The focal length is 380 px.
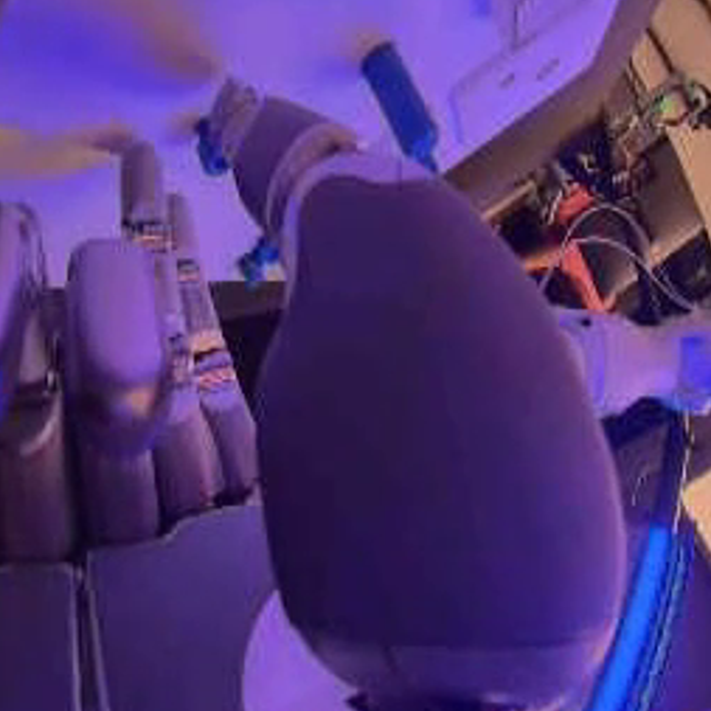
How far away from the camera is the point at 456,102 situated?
0.746 feet

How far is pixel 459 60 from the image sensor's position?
184mm

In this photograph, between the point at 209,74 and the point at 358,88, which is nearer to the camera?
the point at 209,74

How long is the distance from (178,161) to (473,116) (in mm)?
230

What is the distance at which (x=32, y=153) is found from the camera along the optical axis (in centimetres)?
7.8

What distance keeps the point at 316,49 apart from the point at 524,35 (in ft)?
0.37

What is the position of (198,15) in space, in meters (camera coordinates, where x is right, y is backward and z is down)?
(-0.041, -0.079, -0.075)

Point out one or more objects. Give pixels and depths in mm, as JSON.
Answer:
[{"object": "peg", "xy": [400, 105], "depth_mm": 128}]

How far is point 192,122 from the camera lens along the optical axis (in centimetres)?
11.4

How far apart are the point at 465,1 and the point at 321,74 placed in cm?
7.6

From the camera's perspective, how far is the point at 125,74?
0.262 ft

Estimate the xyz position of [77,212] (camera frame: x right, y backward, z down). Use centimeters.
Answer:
(-10.5, -11.2, -4.1)

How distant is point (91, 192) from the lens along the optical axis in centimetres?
10.9

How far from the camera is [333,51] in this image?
12.6cm

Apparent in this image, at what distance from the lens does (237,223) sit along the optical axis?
0.723 feet

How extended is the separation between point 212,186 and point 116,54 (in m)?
0.09
